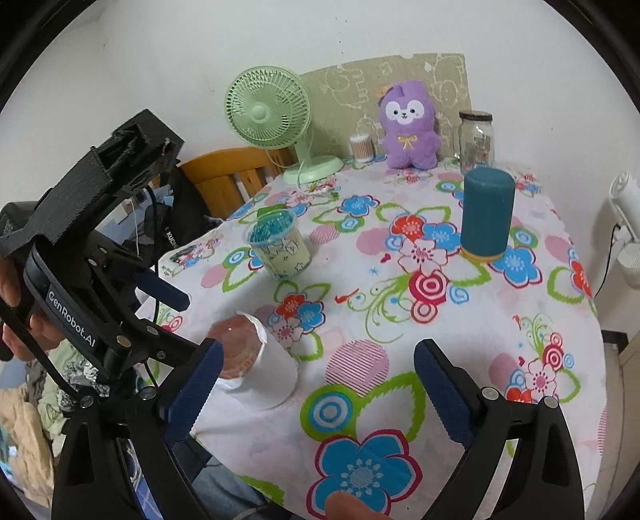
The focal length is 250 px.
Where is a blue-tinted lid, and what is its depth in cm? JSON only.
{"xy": [272, 227], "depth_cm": 34.9}
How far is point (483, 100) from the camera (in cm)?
37.3
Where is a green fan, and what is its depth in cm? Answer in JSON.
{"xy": [272, 120], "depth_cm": 45.7}
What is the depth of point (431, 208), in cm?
36.9
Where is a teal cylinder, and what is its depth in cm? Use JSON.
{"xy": [485, 214], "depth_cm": 21.5}
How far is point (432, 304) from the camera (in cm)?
23.8
